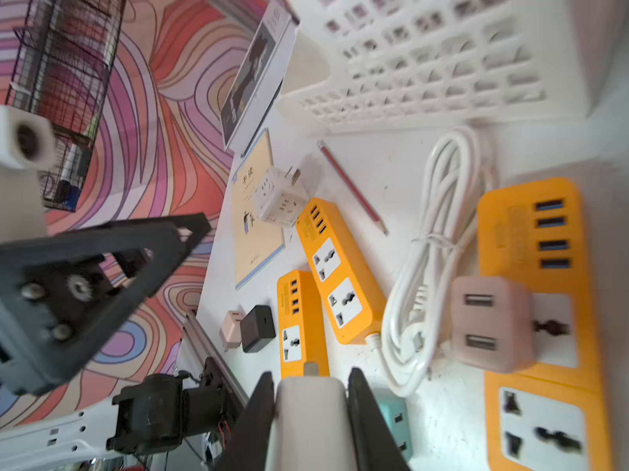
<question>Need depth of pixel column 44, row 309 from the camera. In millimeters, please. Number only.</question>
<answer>125</answer>
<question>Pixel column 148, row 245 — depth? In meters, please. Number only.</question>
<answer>0.144</answer>
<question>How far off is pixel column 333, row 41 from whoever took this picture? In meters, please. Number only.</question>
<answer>0.174</answer>
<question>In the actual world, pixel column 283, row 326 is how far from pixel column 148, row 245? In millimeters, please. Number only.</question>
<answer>210</answer>
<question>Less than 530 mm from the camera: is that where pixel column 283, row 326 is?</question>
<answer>yes</answer>
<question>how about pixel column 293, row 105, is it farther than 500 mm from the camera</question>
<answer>no</answer>
